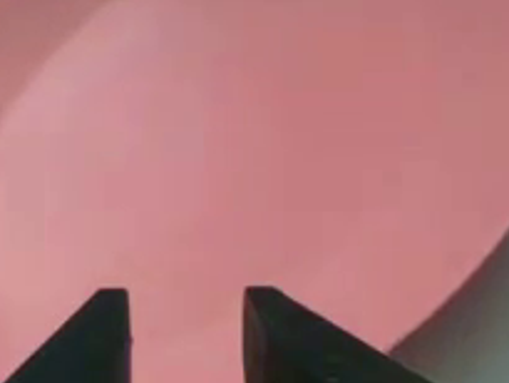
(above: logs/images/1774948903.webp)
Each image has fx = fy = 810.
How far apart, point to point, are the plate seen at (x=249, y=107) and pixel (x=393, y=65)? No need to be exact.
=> 44 millimetres
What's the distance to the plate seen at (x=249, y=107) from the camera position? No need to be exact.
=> 246 millimetres
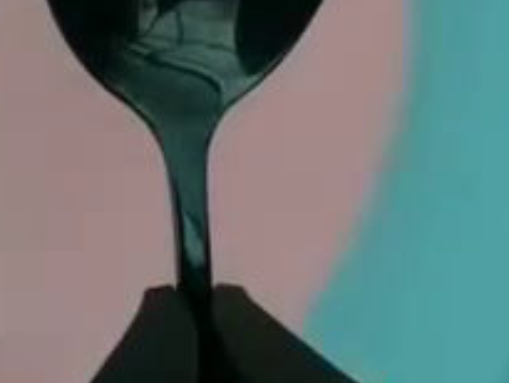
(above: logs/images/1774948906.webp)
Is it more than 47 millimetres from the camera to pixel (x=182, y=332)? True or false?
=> true
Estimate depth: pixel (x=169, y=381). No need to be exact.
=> 75 millimetres
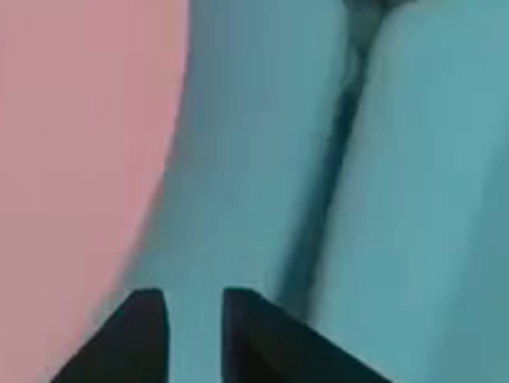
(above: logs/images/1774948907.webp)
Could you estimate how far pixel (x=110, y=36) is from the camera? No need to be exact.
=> 163 millimetres
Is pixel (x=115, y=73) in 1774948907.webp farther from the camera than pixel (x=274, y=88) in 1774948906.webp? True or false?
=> false
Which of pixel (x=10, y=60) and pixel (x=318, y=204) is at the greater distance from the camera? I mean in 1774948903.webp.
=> pixel (x=10, y=60)
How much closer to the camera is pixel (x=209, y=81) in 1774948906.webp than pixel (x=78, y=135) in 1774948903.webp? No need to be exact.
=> 174 millimetres
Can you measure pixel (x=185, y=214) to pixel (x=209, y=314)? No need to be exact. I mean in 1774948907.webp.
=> 24 millimetres
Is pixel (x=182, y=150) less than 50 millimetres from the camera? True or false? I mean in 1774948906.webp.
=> false
